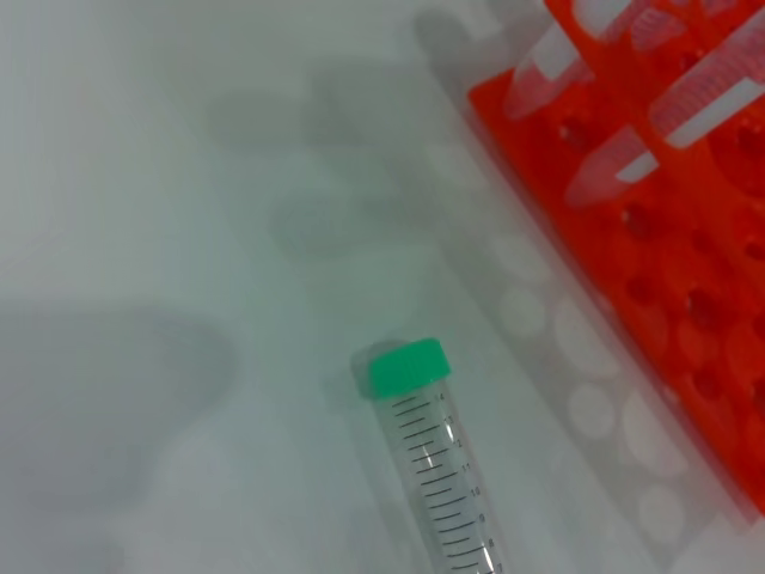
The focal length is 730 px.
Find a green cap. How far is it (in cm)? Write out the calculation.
Pixel: (412, 365)
Opposite edges: (370, 383), (444, 354)
Apparent size = sqrt((444 - 370)**2 + (383 - 354)**2) = 79 px
Actual size ~ 2.0 cm
Depth = focal length * actual size / apparent size = 730 * 2.0 / 79 = 18.5 cm
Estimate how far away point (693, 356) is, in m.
0.23
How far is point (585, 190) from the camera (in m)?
0.22
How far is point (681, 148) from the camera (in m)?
0.19
